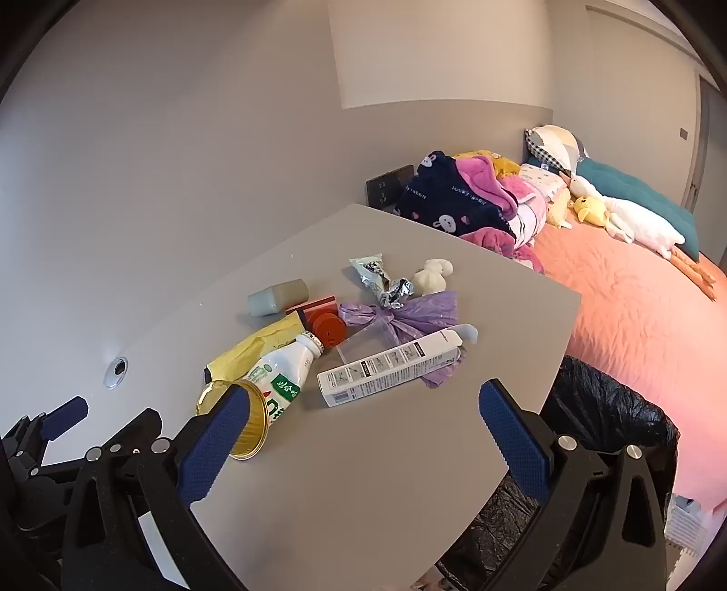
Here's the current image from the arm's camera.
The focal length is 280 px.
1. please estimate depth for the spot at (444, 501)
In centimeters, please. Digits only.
18.7
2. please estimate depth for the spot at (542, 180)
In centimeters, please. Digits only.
112.0
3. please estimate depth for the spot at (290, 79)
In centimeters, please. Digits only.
34.6
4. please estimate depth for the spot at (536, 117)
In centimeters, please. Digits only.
132.3
